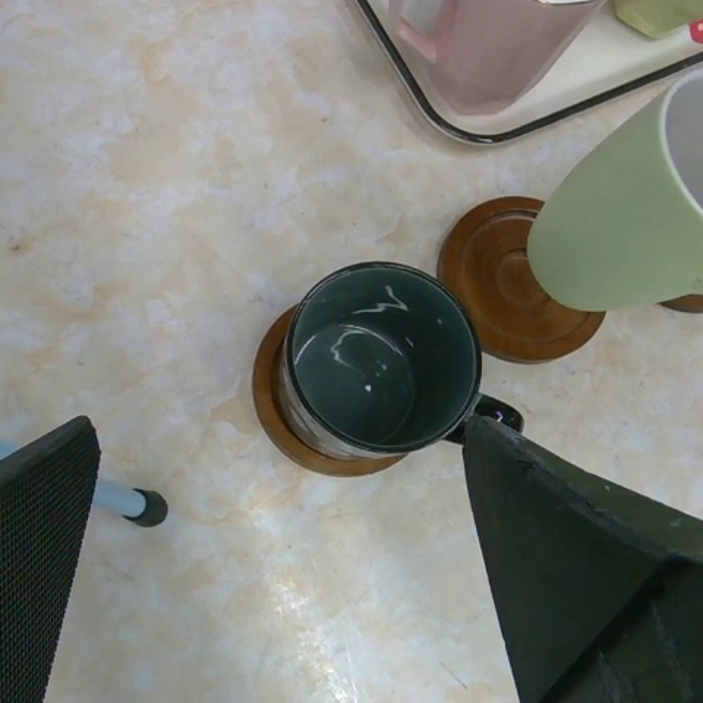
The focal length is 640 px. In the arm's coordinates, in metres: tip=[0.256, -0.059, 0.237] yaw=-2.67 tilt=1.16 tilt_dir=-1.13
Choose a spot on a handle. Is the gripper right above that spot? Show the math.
Handle: pixel (422, 43)
Where the gripper would land: (257, 497)
Offset right in the image ~ 0.097 m
Offset up in the image ~ 0.268 m
Image right, in the arm's axes = (cos(yaw), sin(yaw)) = (cos(-2.67), sin(-2.67)) = (-0.891, -0.454)
Image up, in the arm's axes = (-sin(yaw), cos(yaw)) = (0.454, -0.891)
Move = offset right * image right + offset up * image up = 0.097 * (-0.891, -0.454) + 0.268 * (0.454, -0.891) = (0.035, -0.283) m
New position = tip + move = (0.256, -0.059) + (0.035, -0.283) = (0.291, -0.342) m
Distance to move = sqrt(0.035**2 + (-0.283)**2) = 0.285 m
Lined up (within 0.02 m)? 0.285 >= 0.02, so no
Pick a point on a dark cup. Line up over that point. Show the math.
Dark cup: pixel (380, 374)
Where the gripper would land: (257, 497)
Offset right in the image ~ 0.072 m
Offset up in the image ~ 0.070 m
Image right, in the arm's axes = (cos(yaw), sin(yaw)) = (cos(-2.67), sin(-2.67)) = (-0.891, -0.454)
Image up, in the arm's axes = (-sin(yaw), cos(yaw)) = (0.454, -0.891)
Move = offset right * image right + offset up * image up = 0.072 * (-0.891, -0.454) + 0.070 * (0.454, -0.891) = (-0.032, -0.095) m
New position = tip + move = (0.256, -0.059) + (-0.032, -0.095) = (0.224, -0.154) m
Distance to move = sqrt((-0.032)**2 + (-0.095)**2) = 0.100 m
Already lined up (within 0.02 m)? 0.100 >= 0.02, so no
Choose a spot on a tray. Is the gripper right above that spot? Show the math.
Tray: pixel (612, 62)
Where the gripper would land: (257, 497)
Offset right in the image ~ 0.253 m
Offset up in the image ~ 0.305 m
Image right, in the arm's axes = (cos(yaw), sin(yaw)) = (cos(-2.67), sin(-2.67)) = (-0.891, -0.454)
Image up, in the arm's axes = (-sin(yaw), cos(yaw)) = (0.454, -0.891)
Move = offset right * image right + offset up * image up = 0.253 * (-0.891, -0.454) + 0.305 * (0.454, -0.891) = (-0.087, -0.387) m
New position = tip + move = (0.256, -0.059) + (-0.087, -0.387) = (0.169, -0.446) m
Distance to move = sqrt((-0.087)**2 + (-0.387)**2) = 0.397 m
Lined up (within 0.02 m)? 0.397 >= 0.02, so no
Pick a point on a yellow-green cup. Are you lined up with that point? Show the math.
Yellow-green cup: pixel (655, 237)
Where the gripper would land: (257, 497)
Offset right in the image ~ 0.157 m
Offset up in the image ~ 0.093 m
Image right, in the arm's axes = (cos(yaw), sin(yaw)) = (cos(-2.67), sin(-2.67)) = (-0.891, -0.454)
Image up, in the arm's axes = (-sin(yaw), cos(yaw)) = (0.454, -0.891)
Move = offset right * image right + offset up * image up = 0.157 * (-0.891, -0.454) + 0.093 * (0.454, -0.891) = (-0.098, -0.154) m
New position = tip + move = (0.256, -0.059) + (-0.098, -0.154) = (0.158, -0.213) m
Distance to move = sqrt((-0.098)**2 + (-0.154)**2) = 0.183 m
Lined up (within 0.02 m)? 0.183 >= 0.02, so no
